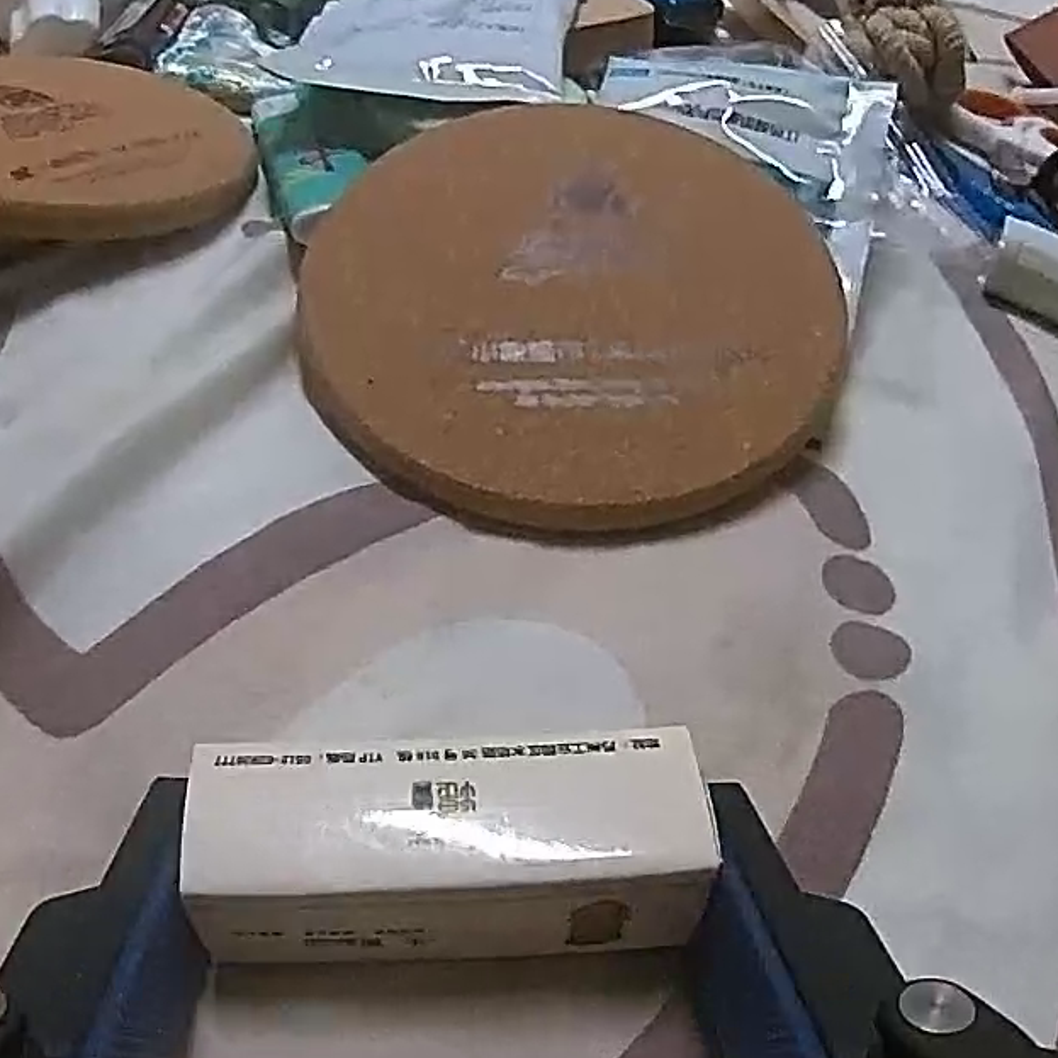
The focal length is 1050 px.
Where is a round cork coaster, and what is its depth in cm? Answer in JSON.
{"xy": [559, 316], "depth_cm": 17.5}
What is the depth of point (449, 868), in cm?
10.0
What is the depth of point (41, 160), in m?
0.20
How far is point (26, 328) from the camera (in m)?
0.19
